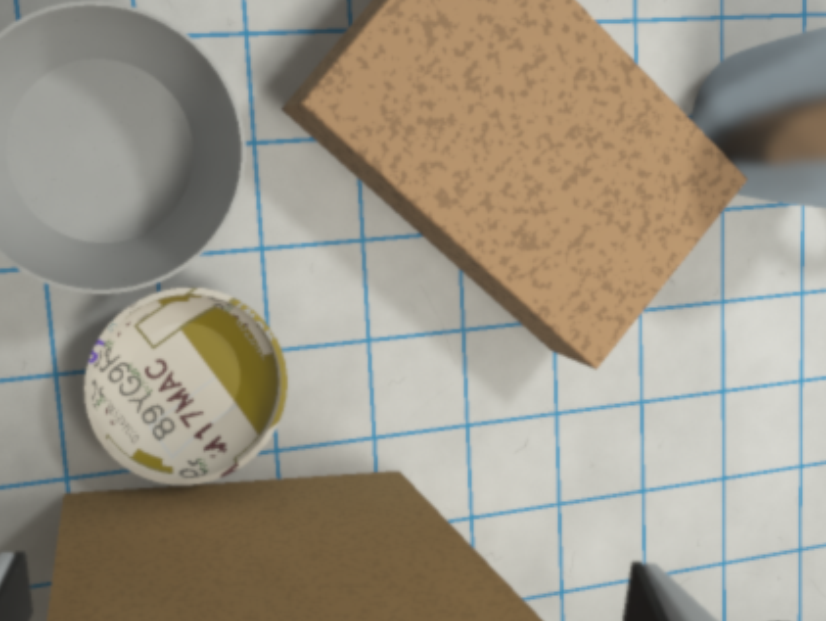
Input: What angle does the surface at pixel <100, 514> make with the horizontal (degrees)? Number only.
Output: 90
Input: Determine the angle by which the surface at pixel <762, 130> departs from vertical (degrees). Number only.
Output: 2
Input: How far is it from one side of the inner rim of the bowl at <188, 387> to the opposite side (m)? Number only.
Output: 0.08
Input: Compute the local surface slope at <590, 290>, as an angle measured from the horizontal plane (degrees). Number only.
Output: 0
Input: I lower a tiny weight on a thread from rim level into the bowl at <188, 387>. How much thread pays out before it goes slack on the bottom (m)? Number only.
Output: 0.02
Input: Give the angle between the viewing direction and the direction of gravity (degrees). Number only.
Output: 20
